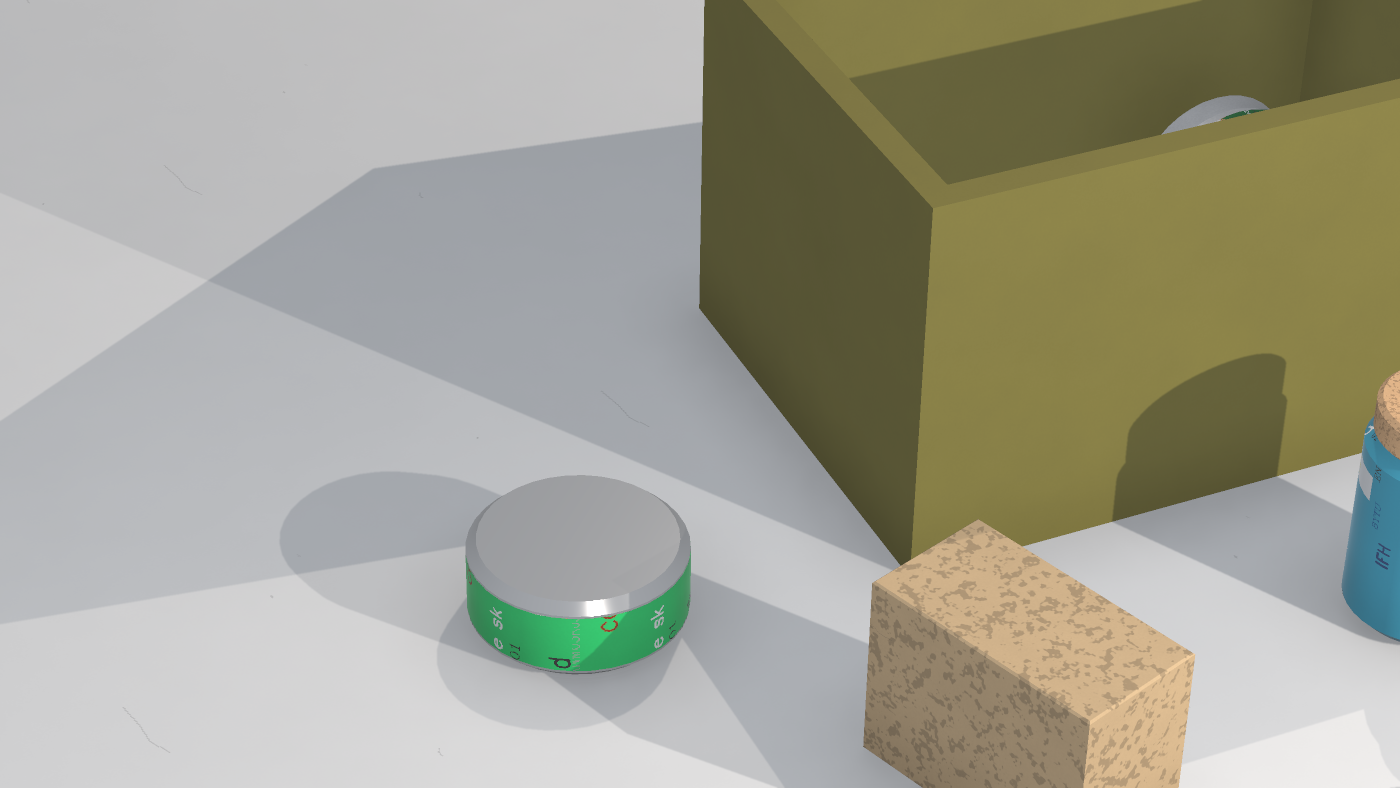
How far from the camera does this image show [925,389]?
131.1cm

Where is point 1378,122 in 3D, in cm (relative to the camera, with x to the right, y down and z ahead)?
(25.7, -10.3, 133.3)

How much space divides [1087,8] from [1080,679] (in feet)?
1.302

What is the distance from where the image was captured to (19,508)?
1.390 metres

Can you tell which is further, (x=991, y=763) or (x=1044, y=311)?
(x=1044, y=311)

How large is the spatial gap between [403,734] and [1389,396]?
38.3 centimetres

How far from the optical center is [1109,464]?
1.375 metres

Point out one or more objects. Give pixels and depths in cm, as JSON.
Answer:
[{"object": "can", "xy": [578, 574], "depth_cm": 130.6}]

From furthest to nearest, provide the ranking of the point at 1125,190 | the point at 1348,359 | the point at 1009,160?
the point at 1009,160 → the point at 1348,359 → the point at 1125,190

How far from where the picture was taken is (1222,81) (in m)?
1.548

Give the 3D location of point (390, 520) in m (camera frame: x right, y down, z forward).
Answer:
(-0.122, 0.050, 1.387)

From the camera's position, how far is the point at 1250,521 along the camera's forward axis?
1.395m

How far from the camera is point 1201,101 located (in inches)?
60.99

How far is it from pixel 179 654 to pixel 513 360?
226 mm

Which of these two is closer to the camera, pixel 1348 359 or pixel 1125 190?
pixel 1125 190

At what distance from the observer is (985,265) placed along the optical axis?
1.289 meters

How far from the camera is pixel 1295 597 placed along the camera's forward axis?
4.450ft

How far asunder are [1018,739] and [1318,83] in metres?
0.460
